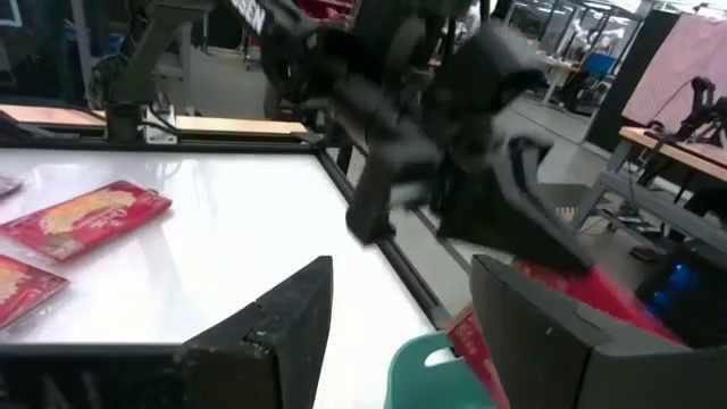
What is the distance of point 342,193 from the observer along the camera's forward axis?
2.272 feet

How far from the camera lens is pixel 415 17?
224 mm

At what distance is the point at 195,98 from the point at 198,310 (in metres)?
2.790

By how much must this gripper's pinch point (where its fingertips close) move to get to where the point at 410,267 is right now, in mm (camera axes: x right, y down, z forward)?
(55, 68, 426)

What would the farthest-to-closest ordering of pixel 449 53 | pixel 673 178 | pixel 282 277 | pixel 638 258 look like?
pixel 638 258
pixel 673 178
pixel 282 277
pixel 449 53

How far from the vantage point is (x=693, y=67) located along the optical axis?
2.379m

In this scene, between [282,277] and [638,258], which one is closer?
[282,277]

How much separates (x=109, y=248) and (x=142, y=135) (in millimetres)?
283

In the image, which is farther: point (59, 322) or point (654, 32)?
point (654, 32)

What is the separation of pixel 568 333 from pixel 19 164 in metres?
0.728

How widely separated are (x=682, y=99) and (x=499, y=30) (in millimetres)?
3062

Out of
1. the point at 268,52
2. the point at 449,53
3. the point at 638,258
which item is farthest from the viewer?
the point at 638,258

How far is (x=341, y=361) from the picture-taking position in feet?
1.305

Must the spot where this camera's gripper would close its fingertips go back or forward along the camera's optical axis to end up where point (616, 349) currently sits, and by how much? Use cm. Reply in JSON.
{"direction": "back", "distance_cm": 5.3}

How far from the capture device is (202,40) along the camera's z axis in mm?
3770

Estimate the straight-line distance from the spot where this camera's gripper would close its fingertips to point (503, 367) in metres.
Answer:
0.037

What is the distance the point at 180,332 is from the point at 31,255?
0.651 feet

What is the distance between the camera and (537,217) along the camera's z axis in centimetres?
19.4

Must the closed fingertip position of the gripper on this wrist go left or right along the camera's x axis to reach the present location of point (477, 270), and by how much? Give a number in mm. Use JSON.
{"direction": "right", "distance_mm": 20}

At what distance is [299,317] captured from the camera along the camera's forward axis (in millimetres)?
69

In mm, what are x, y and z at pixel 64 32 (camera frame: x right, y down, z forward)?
(-1682, -981, 2042)

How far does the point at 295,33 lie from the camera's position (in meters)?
0.269

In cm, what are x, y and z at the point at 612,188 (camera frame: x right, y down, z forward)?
(148.7, -11.9, 219.5)

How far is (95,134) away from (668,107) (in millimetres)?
3219

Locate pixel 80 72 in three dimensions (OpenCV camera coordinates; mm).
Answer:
(-1719, -818, 2200)

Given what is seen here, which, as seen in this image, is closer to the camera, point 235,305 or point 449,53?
point 449,53

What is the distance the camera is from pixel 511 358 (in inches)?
3.23
